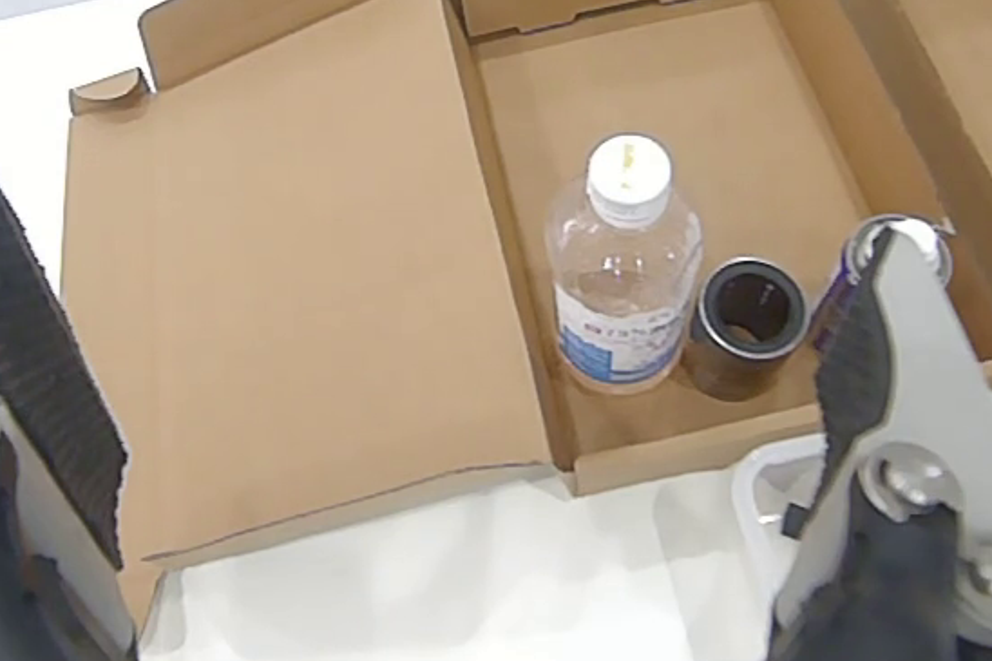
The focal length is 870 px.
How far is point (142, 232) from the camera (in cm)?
52.7
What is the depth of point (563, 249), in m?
0.36
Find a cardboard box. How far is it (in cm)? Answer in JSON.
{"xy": [305, 232], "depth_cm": 48.2}
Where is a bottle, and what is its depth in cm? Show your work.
Position in the image: (627, 238)
Endpoints: (553, 273), (702, 253)
Size in pixels = √((702 − 553)² + (273 − 253)²) = 150 px
Physical size ≈ 6.2 cm
Depth = focal length × physical size ÷ size in pixels = 870 × 6.2 ÷ 150 = 36.0 cm
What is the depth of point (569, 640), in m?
0.41
